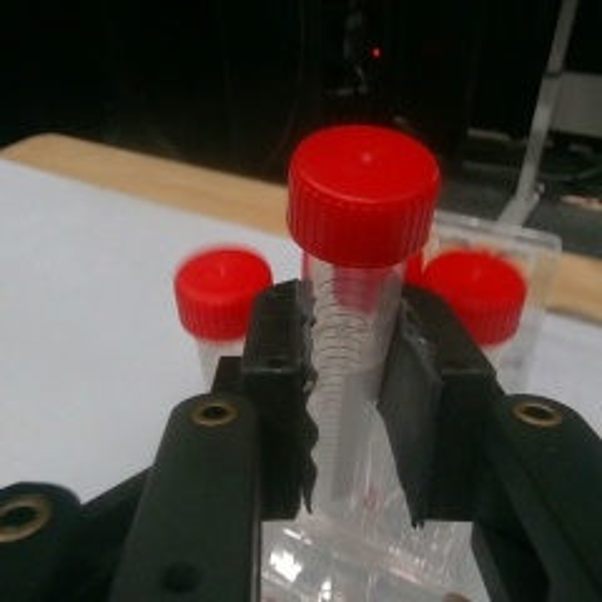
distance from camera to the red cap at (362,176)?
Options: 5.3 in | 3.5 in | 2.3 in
2.3 in
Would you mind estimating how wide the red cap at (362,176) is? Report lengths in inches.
0.6 in
